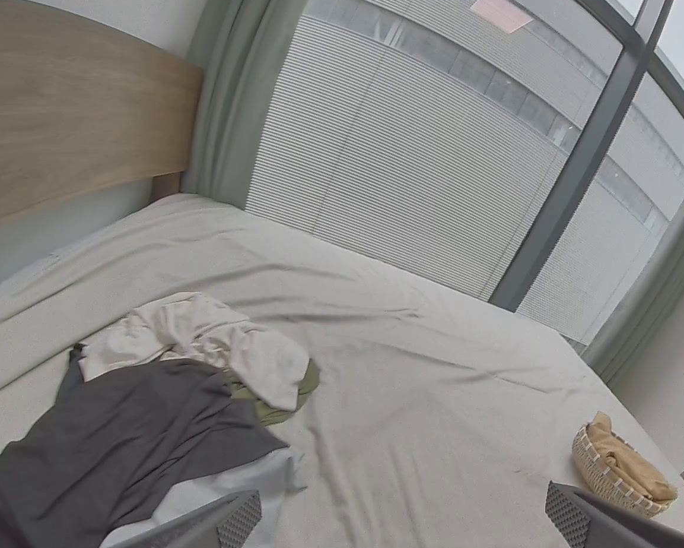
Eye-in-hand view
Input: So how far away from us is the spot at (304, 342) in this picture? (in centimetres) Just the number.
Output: 59.0
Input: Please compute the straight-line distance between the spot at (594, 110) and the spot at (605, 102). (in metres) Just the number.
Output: 0.073
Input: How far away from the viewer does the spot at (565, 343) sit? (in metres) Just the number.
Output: 1.273
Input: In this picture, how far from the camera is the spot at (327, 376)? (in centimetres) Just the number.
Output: 52.3
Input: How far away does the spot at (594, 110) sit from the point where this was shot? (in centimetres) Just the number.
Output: 117.0
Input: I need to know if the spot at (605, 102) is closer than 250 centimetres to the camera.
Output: yes
